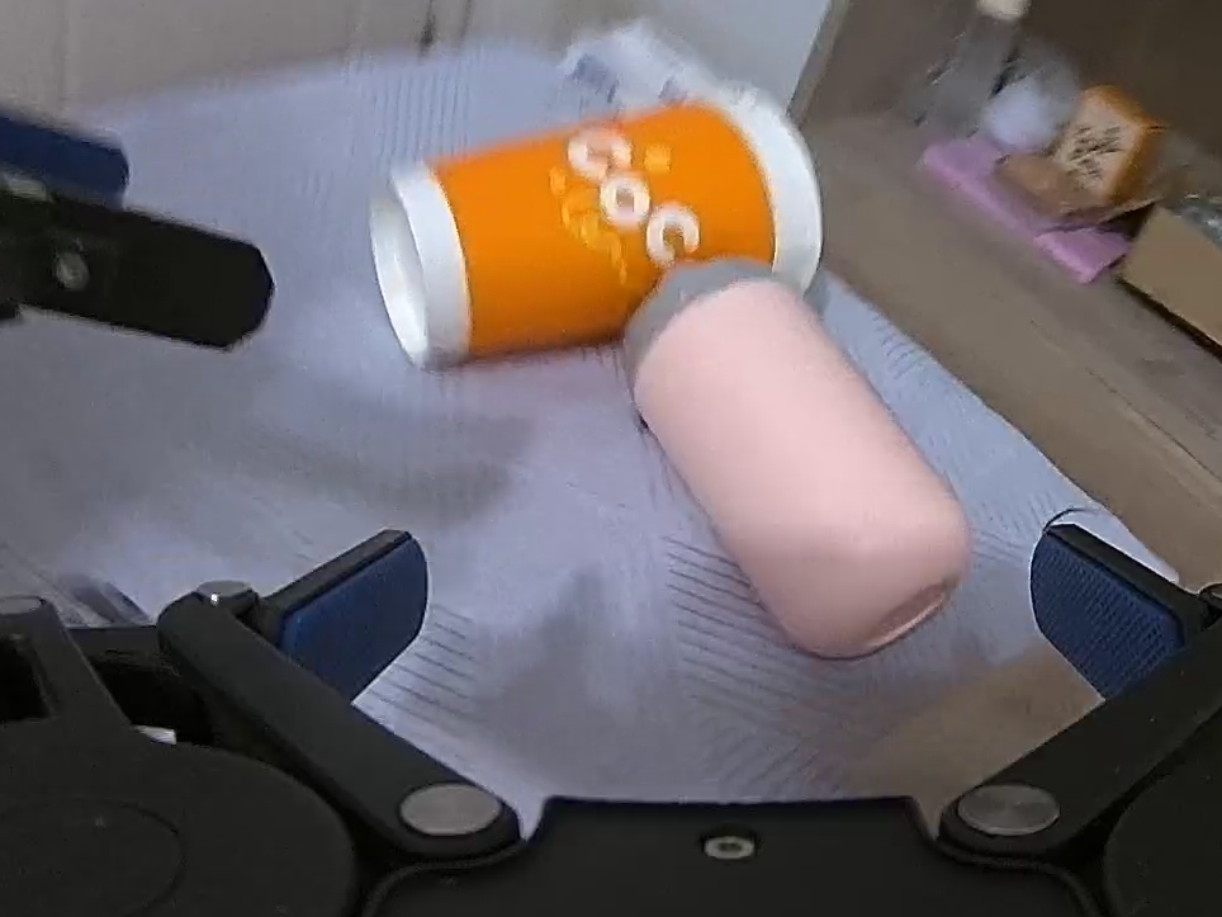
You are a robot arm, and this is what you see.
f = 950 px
**For someone opposite the camera, to bring the orange cup near (601, 234) closer to the pink tumbler near (804, 474), should I say move it to your left or right?**
Left

**Shifting the orange cup near (601, 234) which way, left or right in the camera view, would widen the horizontal gap between it and the pink tumbler near (804, 474)?**
Left

